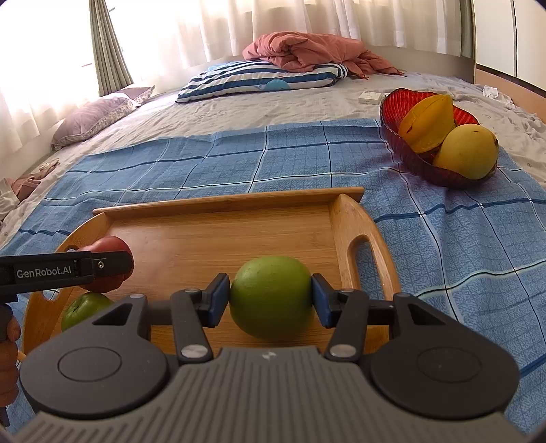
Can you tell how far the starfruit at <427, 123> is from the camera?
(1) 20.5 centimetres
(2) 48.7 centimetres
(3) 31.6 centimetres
3
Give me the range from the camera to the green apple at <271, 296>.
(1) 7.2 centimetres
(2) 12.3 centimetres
2
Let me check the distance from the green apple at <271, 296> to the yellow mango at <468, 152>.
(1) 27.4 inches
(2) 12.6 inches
2
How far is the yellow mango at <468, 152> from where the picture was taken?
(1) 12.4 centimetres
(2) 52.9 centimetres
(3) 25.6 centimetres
3
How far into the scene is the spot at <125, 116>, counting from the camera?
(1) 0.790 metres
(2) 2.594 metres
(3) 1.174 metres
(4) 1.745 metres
3
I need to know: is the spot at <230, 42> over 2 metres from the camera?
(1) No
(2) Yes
1
